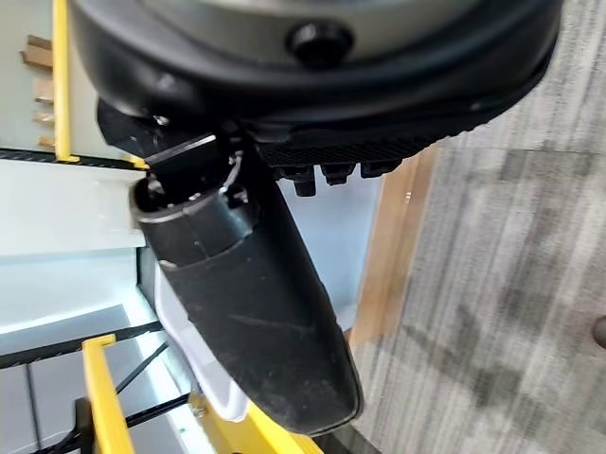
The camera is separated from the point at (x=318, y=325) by 8 centimetres.
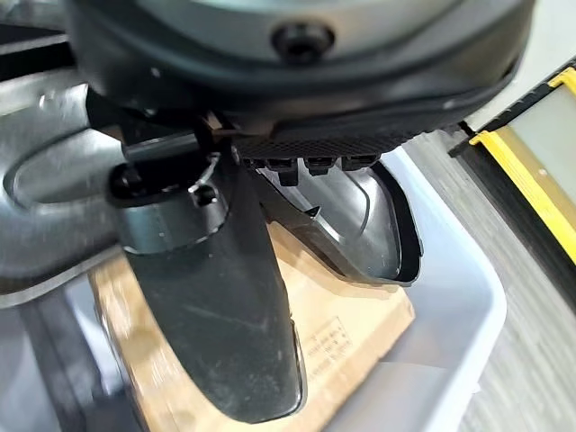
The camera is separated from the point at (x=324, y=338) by 24 centimetres.
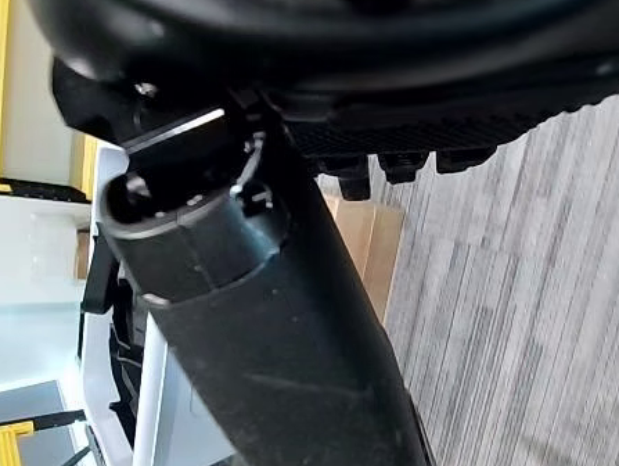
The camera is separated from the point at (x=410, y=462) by 9 centimetres.
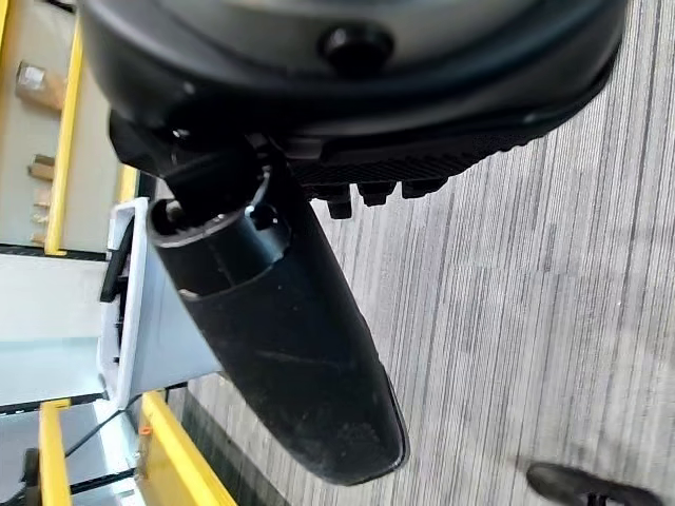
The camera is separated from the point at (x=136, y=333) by 72 centimetres.
